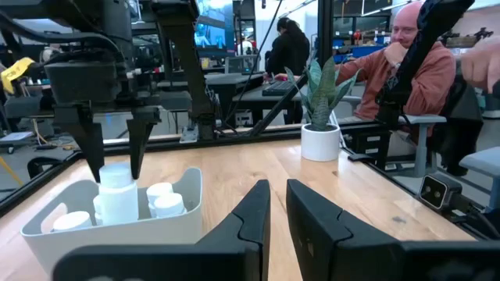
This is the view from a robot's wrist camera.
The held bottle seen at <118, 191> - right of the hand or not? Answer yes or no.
no

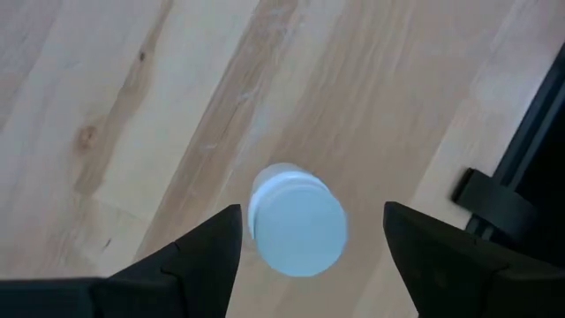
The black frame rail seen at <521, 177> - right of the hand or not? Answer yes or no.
yes

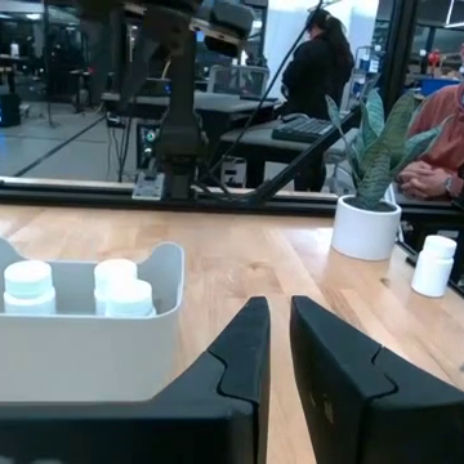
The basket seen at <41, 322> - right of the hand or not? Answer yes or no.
no

